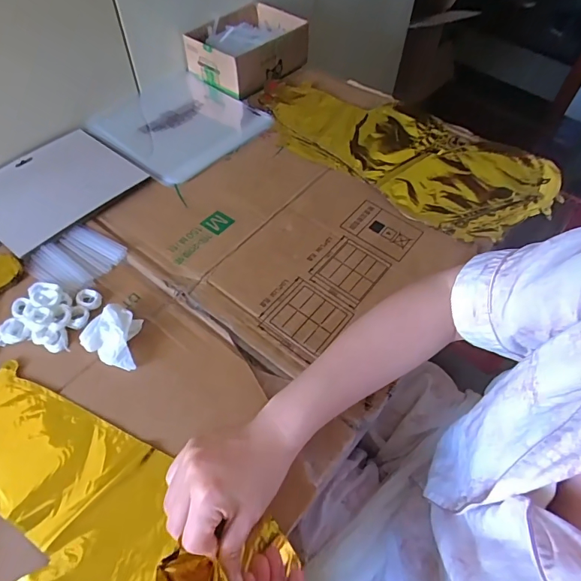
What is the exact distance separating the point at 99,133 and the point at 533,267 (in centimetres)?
62.3

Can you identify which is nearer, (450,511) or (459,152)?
(450,511)

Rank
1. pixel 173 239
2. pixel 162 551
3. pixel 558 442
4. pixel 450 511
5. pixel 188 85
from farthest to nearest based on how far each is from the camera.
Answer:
pixel 188 85 > pixel 173 239 > pixel 450 511 > pixel 162 551 > pixel 558 442

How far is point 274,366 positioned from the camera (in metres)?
0.45

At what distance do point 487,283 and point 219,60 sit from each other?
59.6 cm

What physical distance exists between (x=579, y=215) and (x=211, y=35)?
968 mm

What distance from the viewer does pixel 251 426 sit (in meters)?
0.34

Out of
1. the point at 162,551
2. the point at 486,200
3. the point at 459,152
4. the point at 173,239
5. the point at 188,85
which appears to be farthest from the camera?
the point at 188,85

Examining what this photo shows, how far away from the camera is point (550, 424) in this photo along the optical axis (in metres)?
0.28

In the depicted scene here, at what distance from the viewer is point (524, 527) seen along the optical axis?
26.1 centimetres

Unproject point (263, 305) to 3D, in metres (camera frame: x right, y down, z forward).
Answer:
(-0.031, 0.018, 0.490)

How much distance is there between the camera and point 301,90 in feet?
2.55

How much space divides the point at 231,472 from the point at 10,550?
20.4 cm

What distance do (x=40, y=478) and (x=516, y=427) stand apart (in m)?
0.39

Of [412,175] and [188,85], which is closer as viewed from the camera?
[412,175]

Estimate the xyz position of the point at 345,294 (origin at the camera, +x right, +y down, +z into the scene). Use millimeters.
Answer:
(66, 5, 512)

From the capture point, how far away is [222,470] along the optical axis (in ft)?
0.97

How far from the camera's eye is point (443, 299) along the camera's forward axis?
38.6 centimetres

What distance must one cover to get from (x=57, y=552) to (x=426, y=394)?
43.9 centimetres

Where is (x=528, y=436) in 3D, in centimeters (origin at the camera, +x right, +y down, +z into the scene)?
(16.3, 10.0, 29.4)

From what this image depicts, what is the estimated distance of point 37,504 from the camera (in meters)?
0.36

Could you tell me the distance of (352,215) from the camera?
58.7cm

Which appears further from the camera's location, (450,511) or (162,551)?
(450,511)
